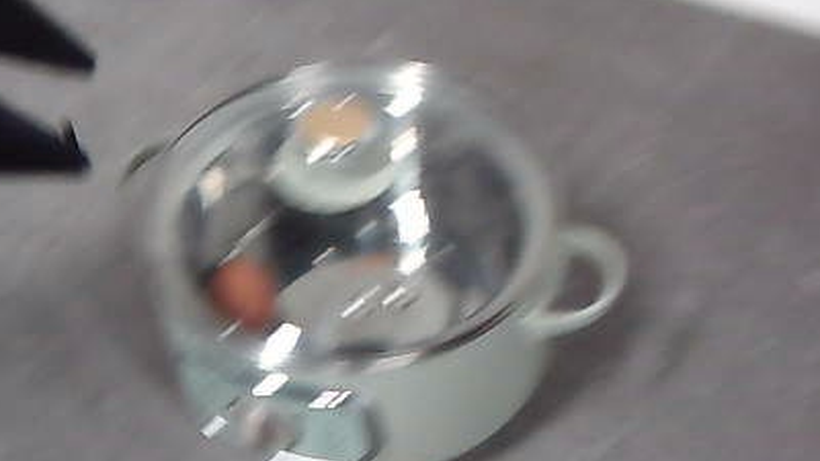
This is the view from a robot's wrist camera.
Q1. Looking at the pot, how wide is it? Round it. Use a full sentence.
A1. From the image, the width of the pot is estimated at 0.24 m.

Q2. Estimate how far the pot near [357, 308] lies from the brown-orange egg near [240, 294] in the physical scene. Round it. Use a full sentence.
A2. As the crow flies, the brown-orange egg to the pot is 0.08 m.

